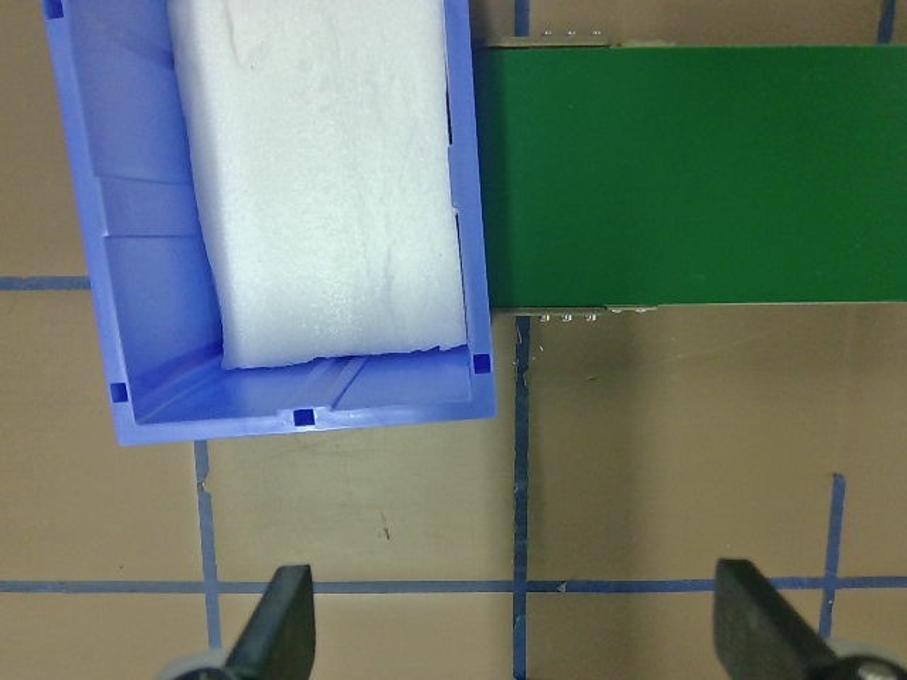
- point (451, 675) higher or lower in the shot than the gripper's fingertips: lower
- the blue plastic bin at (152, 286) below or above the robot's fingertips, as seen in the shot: above
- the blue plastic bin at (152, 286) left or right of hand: left
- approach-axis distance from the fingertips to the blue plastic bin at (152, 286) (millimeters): 214
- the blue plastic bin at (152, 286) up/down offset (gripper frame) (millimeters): 65 up
